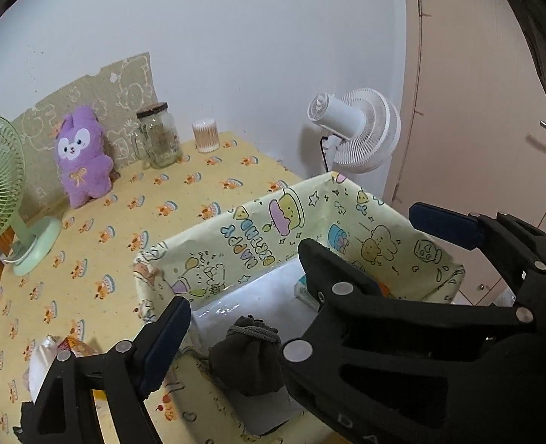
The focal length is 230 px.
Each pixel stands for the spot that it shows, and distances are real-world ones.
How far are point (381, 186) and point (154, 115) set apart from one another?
1219 millimetres

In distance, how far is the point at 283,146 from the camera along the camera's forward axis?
0.769 m

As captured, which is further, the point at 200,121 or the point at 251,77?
the point at 251,77

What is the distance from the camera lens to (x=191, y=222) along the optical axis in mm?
323

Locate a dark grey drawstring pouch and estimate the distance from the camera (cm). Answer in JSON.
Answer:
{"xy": [248, 354], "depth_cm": 14.3}

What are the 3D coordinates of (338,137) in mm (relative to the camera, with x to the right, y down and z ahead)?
(200, -258, 655)

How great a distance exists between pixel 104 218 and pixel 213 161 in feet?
0.828

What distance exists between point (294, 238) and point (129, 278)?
21.3 centimetres

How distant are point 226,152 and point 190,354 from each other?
453mm

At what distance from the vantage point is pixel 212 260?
7.07 inches

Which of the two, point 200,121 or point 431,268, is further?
point 200,121

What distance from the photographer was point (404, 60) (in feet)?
2.479

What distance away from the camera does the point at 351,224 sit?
0.210m

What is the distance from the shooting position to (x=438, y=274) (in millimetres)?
141

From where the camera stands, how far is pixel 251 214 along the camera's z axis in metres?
0.183

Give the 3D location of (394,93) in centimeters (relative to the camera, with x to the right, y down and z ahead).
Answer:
(57.2, -61.5, 86.8)

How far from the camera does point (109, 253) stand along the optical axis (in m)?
0.284

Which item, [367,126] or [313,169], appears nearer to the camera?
[367,126]
